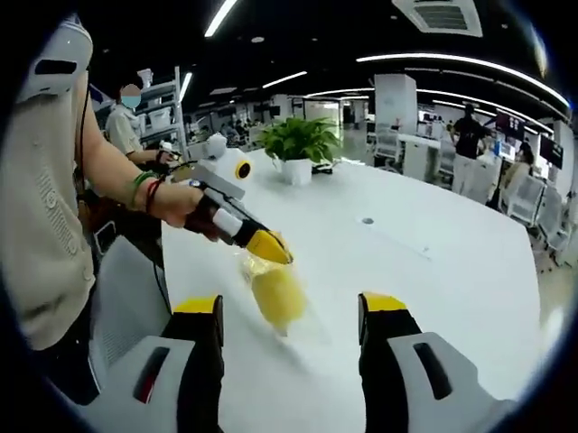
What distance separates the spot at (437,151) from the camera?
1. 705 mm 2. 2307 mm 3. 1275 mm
2

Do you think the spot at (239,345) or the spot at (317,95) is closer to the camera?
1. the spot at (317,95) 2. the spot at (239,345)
2

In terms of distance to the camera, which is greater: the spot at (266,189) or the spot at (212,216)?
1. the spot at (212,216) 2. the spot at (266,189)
2

